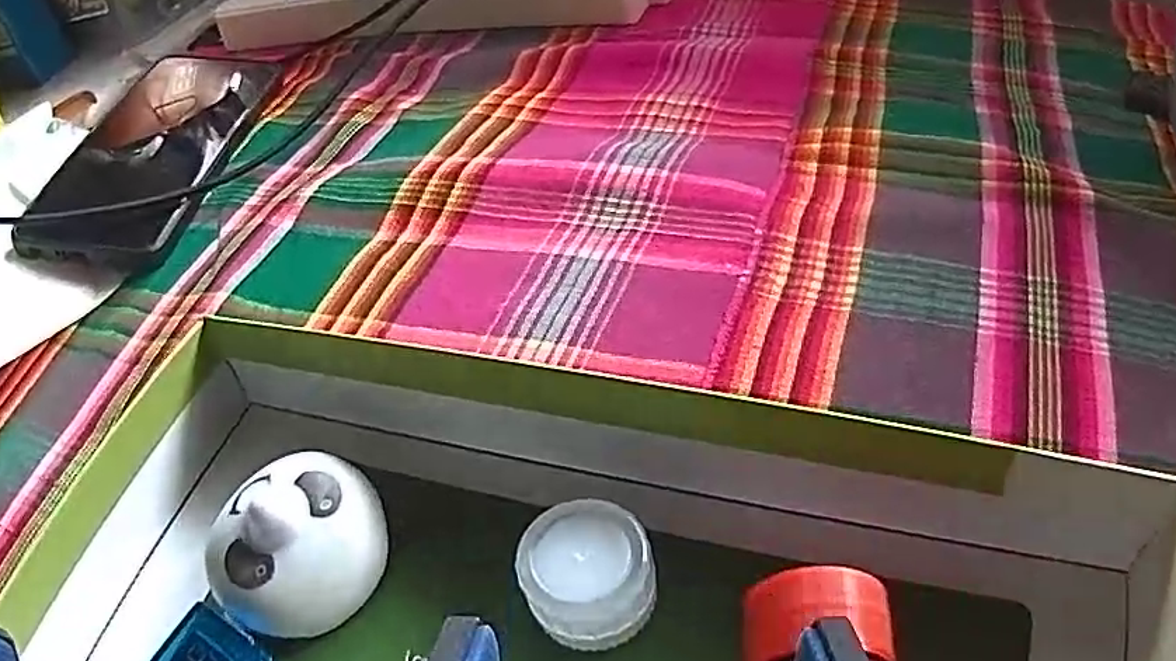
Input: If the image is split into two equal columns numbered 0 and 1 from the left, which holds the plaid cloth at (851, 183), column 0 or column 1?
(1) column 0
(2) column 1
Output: (2) column 1
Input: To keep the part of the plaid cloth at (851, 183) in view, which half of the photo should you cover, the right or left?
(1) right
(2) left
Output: (2) left
